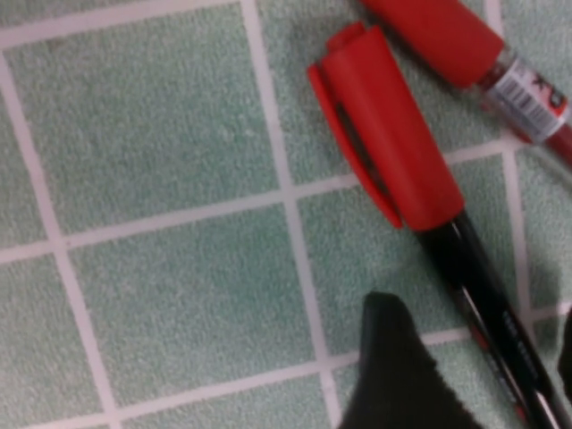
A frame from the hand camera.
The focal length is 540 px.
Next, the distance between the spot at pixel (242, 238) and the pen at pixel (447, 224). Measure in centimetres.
The actual distance between the spot at pixel (242, 238) and the pen at pixel (447, 224) is close to 3.9 cm.
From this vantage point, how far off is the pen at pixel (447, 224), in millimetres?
The camera is separated from the pen at pixel (447, 224) by 100 mm.
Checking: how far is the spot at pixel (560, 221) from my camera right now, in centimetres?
The distance between the lens and the spot at pixel (560, 221) is 11.0 cm.
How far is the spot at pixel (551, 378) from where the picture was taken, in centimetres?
From the viewpoint of this photo, the spot at pixel (551, 378) is 11.5 cm away.
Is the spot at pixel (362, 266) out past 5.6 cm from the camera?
yes
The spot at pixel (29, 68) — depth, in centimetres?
From the lens, the spot at pixel (29, 68) is about 9.6 cm away.
